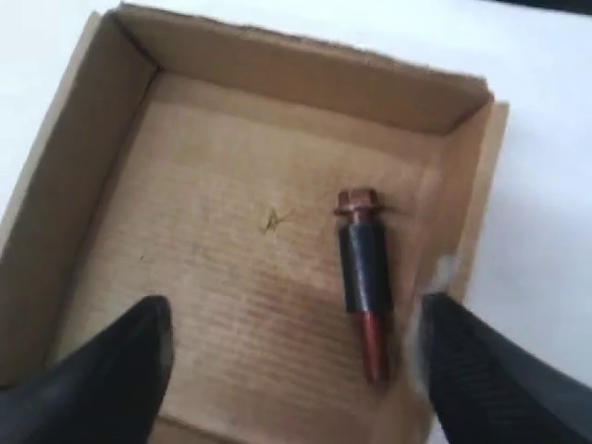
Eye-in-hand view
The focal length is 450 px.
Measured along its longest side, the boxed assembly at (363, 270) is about 2.8 inches.
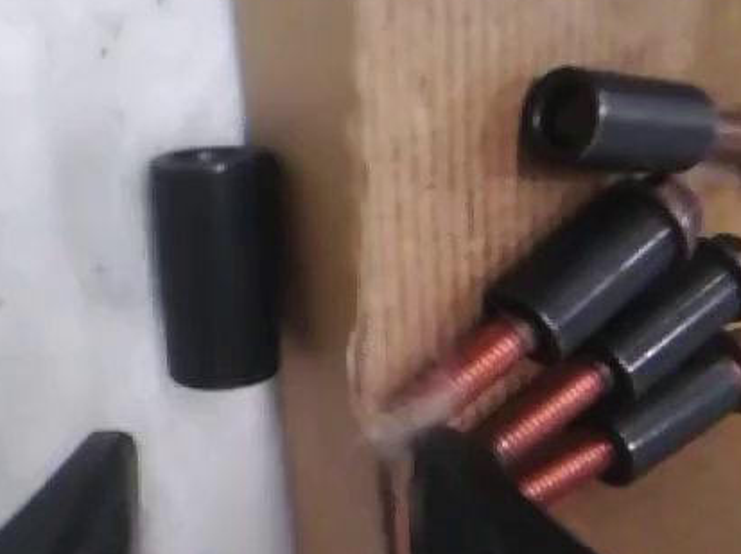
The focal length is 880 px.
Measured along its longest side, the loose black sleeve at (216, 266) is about 1.5 inches.
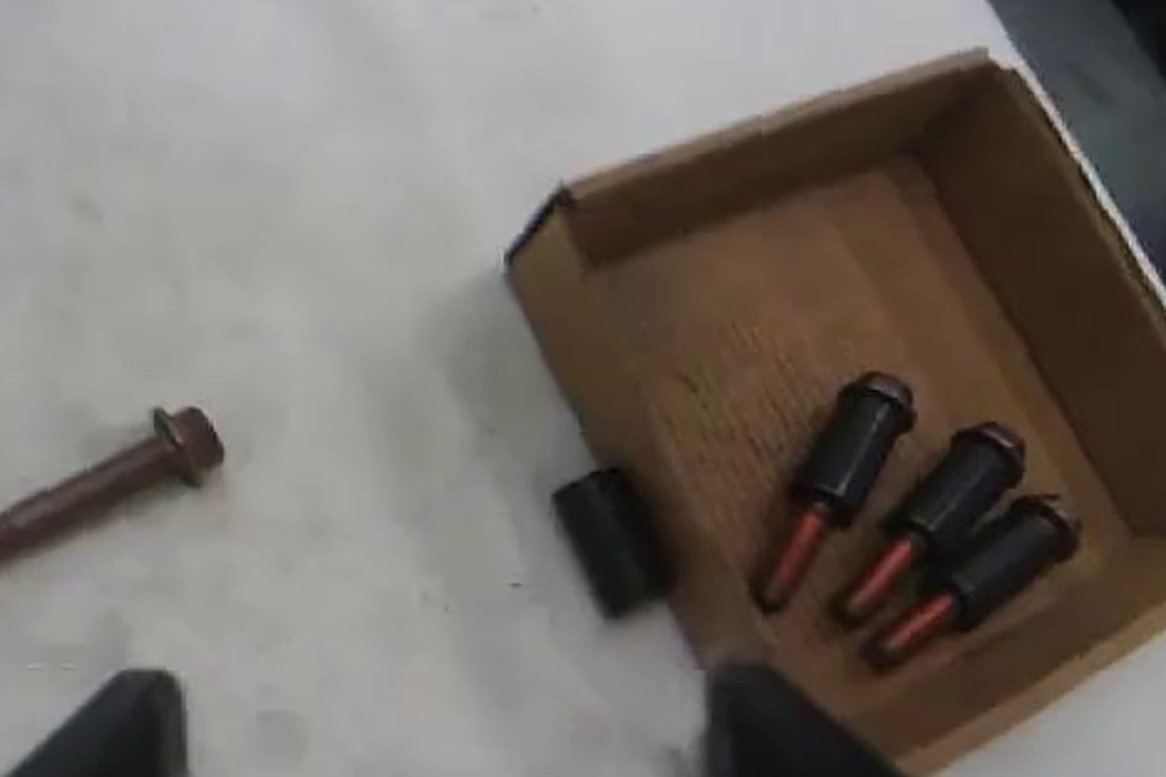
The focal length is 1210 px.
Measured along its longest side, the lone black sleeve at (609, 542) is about 1.3 inches.
